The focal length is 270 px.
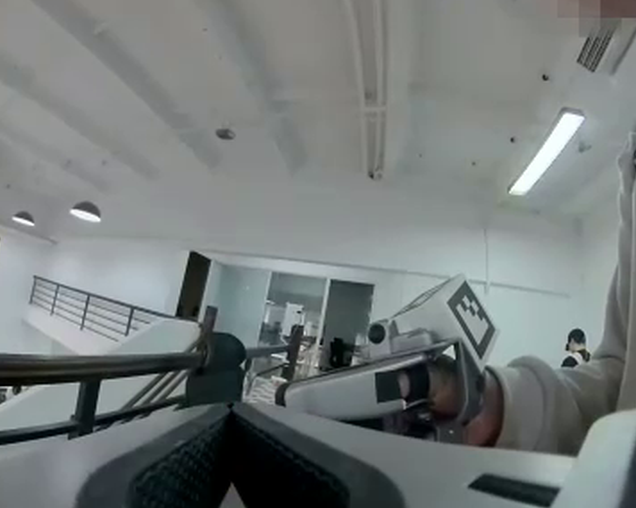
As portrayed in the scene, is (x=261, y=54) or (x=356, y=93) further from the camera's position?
(x=356, y=93)

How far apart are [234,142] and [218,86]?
3.608 ft

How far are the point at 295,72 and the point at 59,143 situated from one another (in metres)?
4.54

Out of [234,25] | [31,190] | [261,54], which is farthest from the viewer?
[31,190]

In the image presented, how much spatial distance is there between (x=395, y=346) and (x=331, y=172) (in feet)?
14.04

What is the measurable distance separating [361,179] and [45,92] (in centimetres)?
508.9

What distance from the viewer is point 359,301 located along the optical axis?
552.3cm

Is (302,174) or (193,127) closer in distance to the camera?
(193,127)

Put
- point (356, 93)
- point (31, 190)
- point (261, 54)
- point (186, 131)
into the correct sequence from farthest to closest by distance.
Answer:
point (31, 190) > point (186, 131) > point (356, 93) > point (261, 54)

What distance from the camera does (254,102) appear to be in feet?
9.45

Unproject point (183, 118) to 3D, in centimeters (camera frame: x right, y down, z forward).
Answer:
(-192.3, -212.4, 350.0)

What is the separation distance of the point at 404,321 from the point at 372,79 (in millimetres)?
2832

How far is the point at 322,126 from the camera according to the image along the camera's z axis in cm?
348.2

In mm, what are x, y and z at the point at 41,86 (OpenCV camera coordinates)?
(-3820, -2688, 2229)

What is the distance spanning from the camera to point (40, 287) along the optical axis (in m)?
4.44

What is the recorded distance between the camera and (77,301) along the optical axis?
4.30 meters

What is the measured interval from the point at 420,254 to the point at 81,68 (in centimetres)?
511.6

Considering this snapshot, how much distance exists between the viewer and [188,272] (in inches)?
186.73

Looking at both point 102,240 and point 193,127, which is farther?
point 102,240

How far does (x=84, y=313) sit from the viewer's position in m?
4.17

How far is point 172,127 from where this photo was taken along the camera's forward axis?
133.37 inches

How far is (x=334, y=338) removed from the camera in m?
5.34

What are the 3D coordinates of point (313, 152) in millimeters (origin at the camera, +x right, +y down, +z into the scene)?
(-20, -1547, 4095)
